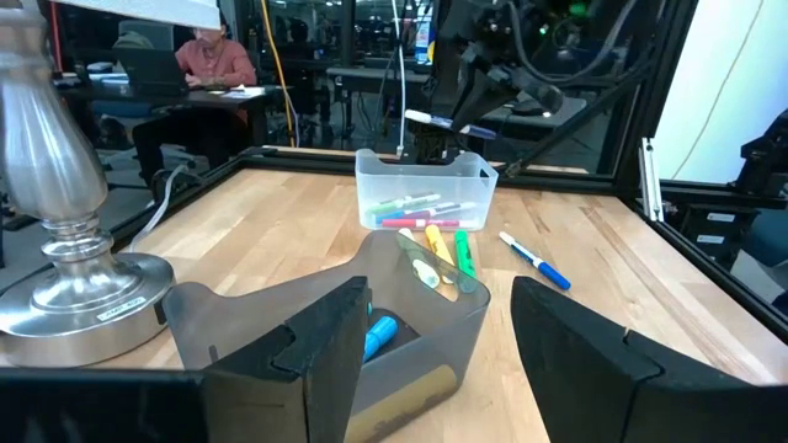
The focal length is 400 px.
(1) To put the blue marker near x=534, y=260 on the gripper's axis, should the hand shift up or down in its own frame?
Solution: down
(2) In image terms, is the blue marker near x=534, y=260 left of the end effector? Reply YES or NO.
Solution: NO
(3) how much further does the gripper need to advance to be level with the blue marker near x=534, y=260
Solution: about 13.3 inches
